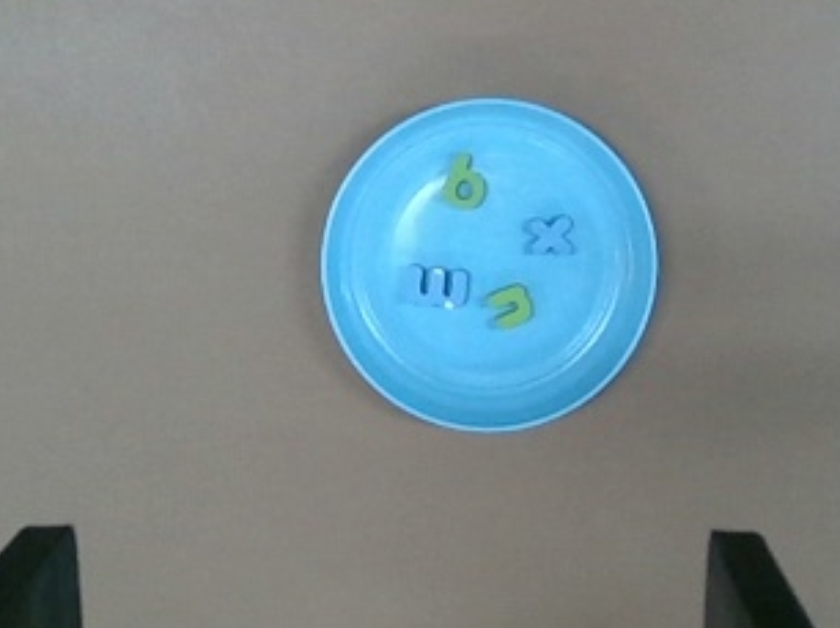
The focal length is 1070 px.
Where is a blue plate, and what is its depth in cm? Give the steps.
Location: (490, 245)
Edge pixels: (372, 383), (607, 148)
Span in pixels = sqrt((607 - 372)^2 + (383 - 148)^2) = 332 px
Physical span ≈ 19.9 cm
Depth = focal length * physical span / span in pixels = 1070 * 19.9 / 332 = 64.1 cm
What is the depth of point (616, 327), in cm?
64.2
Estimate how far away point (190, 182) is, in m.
0.651
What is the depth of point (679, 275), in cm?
66.1
